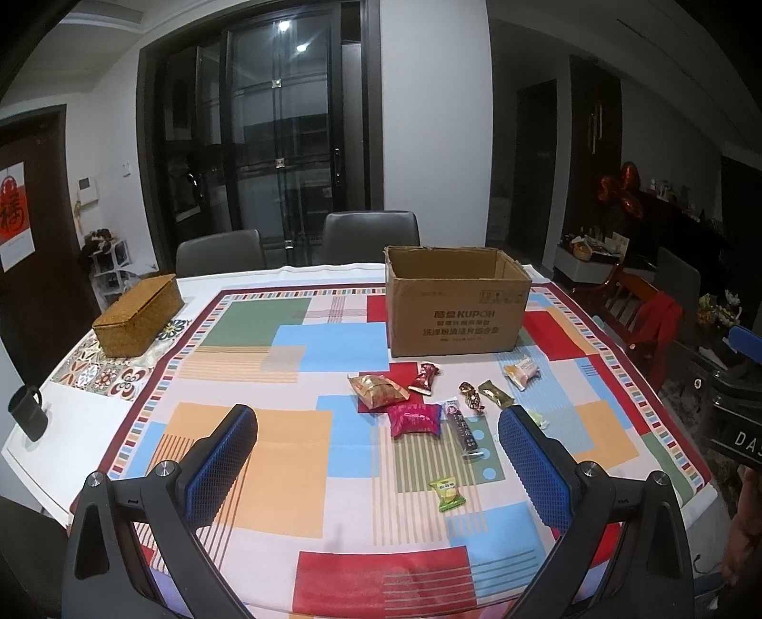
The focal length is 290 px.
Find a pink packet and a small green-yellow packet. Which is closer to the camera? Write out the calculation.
Pink packet: pixel (415, 419), depth ≈ 35.6 cm
Small green-yellow packet: pixel (448, 494), depth ≈ 27.8 cm
Depths: 27.8 < 35.6
Closer to the camera: small green-yellow packet
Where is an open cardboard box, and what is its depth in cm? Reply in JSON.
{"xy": [455, 314], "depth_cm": 45.4}
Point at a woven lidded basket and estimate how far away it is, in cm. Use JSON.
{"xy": [138, 314], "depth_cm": 49.9}
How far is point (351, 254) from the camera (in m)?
1.11
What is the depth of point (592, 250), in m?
1.93
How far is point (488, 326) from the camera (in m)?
0.47
